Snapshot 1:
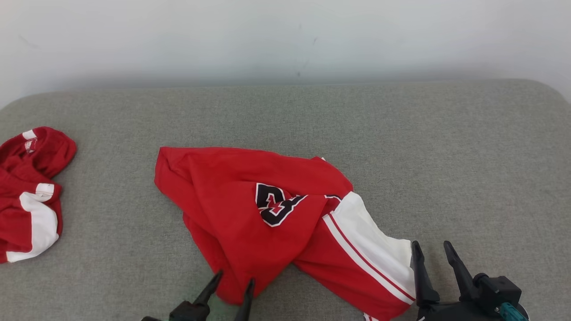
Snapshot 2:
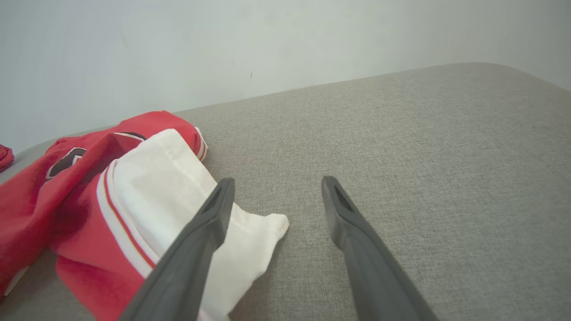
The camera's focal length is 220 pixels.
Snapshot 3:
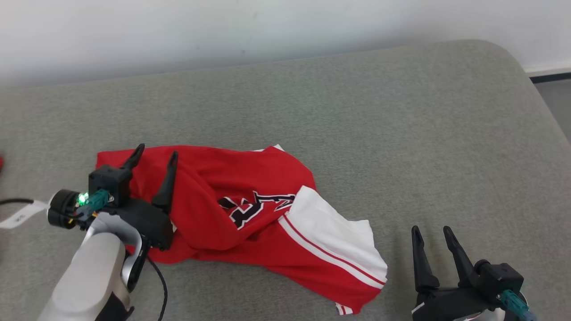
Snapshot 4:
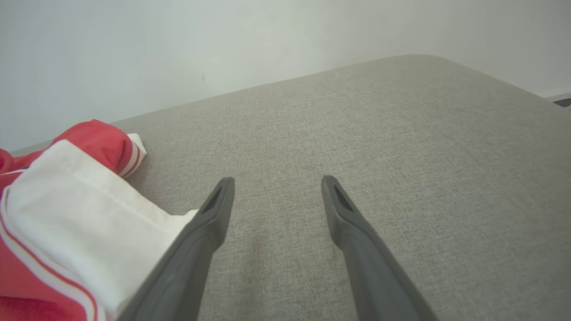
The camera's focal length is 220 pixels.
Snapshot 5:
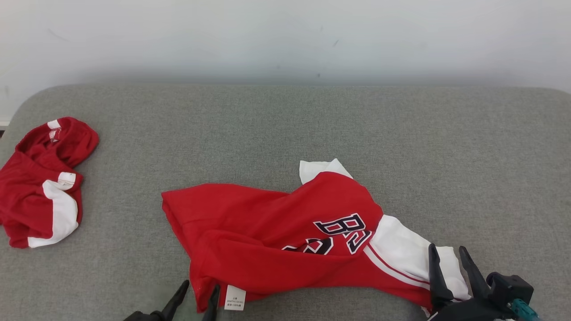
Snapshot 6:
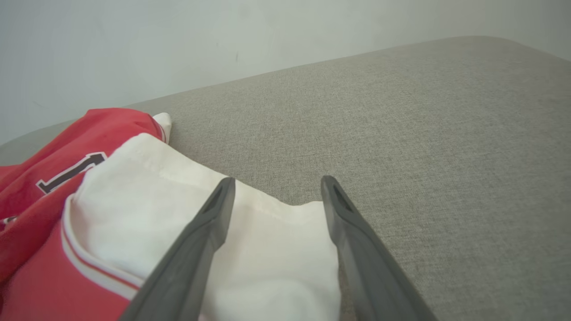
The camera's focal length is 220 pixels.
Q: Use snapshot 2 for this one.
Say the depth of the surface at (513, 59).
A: 474mm.
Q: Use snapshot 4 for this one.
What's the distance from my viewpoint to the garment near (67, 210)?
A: 131mm.
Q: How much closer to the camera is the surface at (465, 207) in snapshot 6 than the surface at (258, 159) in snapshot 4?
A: 84mm.
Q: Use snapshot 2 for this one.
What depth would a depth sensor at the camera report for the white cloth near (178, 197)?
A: 144mm.
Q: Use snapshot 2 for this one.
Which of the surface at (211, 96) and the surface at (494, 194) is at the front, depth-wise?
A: The surface at (494, 194).
